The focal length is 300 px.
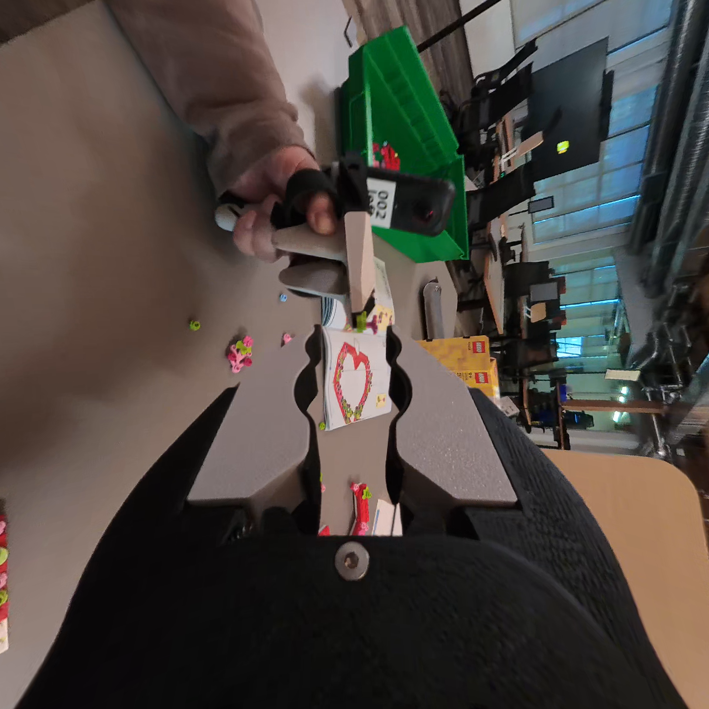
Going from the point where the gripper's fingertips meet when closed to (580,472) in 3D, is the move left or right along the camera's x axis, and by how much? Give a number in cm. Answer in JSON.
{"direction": "right", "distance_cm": 32.4}

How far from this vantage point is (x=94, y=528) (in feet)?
0.573

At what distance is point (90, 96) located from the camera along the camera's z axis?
18.5 cm

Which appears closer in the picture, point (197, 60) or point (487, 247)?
point (197, 60)

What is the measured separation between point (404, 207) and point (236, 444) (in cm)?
25.0

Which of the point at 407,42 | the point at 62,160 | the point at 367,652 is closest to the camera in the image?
the point at 367,652

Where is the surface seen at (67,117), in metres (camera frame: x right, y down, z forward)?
(-0.169, -0.139, 0.175)

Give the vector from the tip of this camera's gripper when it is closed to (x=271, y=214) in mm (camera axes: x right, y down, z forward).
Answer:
(-53, -77, 39)

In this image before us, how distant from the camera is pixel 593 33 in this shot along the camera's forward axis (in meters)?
4.558

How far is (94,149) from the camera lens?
0.185 metres

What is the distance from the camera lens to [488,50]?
4877mm

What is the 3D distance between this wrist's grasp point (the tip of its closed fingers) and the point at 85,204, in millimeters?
182

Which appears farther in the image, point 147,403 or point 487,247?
point 487,247

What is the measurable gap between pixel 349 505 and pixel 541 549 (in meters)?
0.367

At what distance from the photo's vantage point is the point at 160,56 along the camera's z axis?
20.3 cm

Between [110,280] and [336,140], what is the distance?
13.97 inches

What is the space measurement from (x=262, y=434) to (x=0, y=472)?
0.555ft

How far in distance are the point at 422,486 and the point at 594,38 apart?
25.009ft

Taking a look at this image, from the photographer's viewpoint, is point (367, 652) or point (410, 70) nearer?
point (367, 652)

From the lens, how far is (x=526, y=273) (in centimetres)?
392.6

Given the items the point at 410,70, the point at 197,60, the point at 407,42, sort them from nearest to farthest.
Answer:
the point at 197,60
the point at 407,42
the point at 410,70

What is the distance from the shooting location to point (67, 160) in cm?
17.4

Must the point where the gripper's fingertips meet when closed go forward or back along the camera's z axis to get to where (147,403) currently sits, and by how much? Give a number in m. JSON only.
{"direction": "forward", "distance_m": 0.048}

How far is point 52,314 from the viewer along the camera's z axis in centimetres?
16.5

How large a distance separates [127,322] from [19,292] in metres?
0.049

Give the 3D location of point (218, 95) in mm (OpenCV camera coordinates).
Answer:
(-99, -187, 215)

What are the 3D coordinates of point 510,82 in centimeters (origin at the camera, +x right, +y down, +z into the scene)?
(141.4, -245.5, 268.9)
